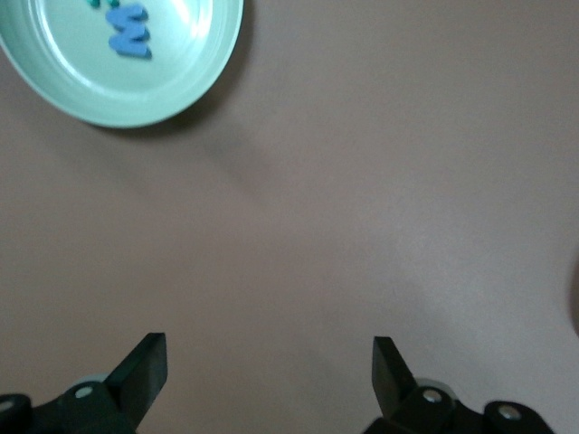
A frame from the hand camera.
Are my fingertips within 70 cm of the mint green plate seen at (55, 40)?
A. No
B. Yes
B.
